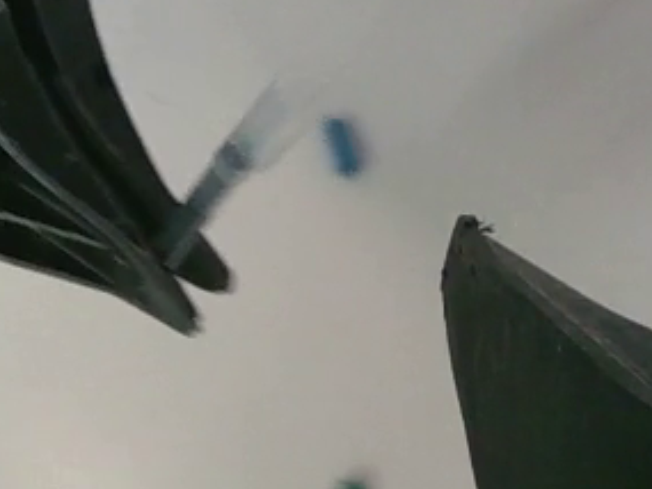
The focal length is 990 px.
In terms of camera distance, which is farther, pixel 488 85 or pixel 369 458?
pixel 488 85

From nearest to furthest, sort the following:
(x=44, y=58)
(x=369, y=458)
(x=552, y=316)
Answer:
(x=552, y=316) → (x=44, y=58) → (x=369, y=458)

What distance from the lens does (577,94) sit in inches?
19.21

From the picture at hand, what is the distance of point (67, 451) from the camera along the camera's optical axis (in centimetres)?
48.9

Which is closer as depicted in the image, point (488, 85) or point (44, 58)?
point (44, 58)

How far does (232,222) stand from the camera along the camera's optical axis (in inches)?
20.10

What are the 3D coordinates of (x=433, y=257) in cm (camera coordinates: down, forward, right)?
(0.5, 47.7, 4.9)

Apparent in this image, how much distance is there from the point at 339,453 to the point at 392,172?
0.138 m

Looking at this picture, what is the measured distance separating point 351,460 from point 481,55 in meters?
0.210

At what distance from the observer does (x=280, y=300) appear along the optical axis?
0.489 meters

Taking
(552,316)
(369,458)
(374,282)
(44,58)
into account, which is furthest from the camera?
(374,282)

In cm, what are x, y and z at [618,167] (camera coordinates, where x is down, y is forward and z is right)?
(-3.6, 47.0, 13.2)

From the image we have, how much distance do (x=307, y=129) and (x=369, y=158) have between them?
0.128 ft

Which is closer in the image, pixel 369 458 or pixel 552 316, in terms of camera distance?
pixel 552 316

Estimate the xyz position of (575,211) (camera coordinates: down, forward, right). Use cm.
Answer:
(-1.6, 46.8, 11.2)

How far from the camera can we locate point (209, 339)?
49.1cm

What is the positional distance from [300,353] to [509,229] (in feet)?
0.369

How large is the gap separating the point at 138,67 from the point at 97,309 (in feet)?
0.482

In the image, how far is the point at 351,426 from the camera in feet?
1.506

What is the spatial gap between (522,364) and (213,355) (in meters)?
0.379

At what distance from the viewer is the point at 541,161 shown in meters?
0.481

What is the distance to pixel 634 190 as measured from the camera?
0.464 m

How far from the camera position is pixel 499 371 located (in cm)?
12.6
